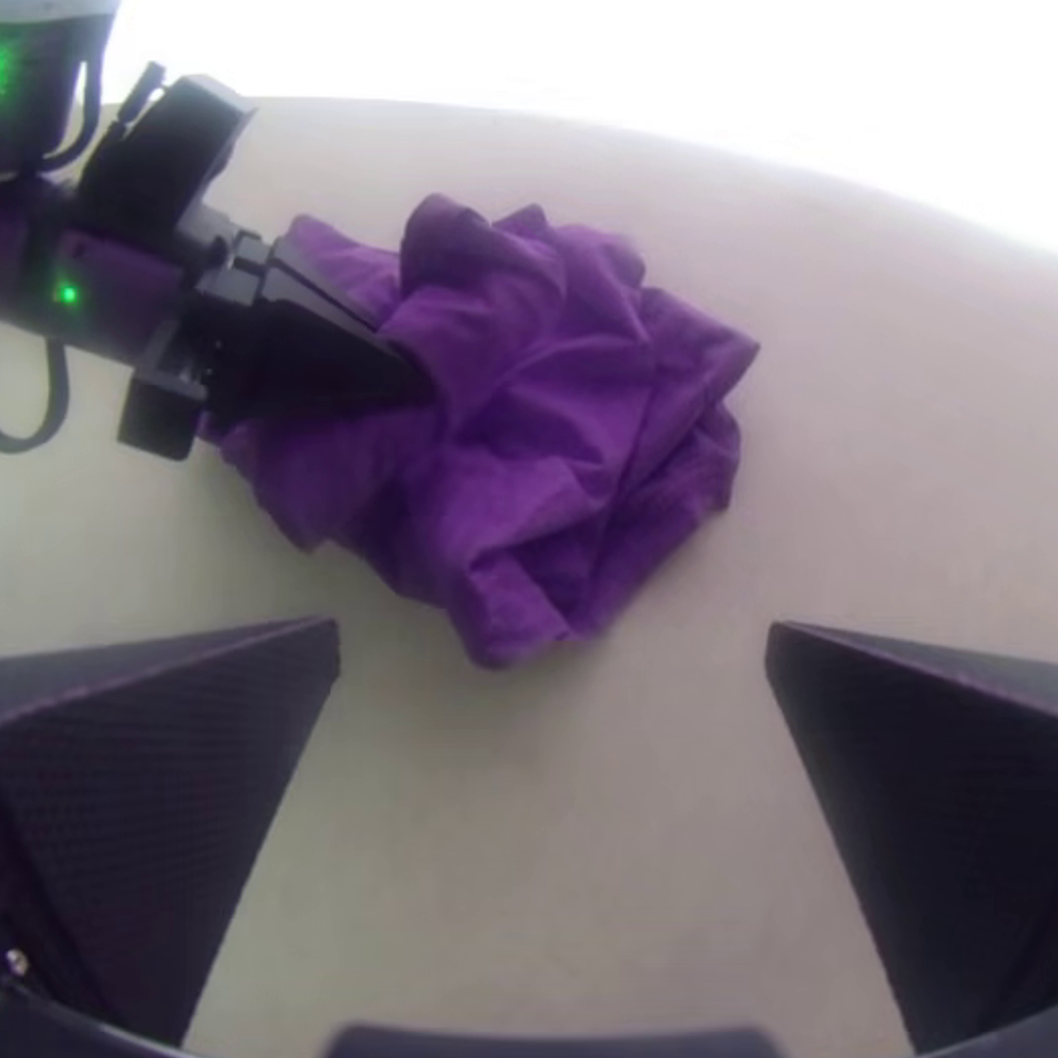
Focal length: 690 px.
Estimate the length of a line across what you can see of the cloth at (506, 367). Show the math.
Actual span ≈ 19.8 cm
Edges: (375, 568), (595, 233)
Apparent span = √((595 − 375)² + (568 − 233)²) = 401 px
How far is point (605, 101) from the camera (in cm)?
51.7
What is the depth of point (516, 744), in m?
0.303
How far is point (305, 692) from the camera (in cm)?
9.6
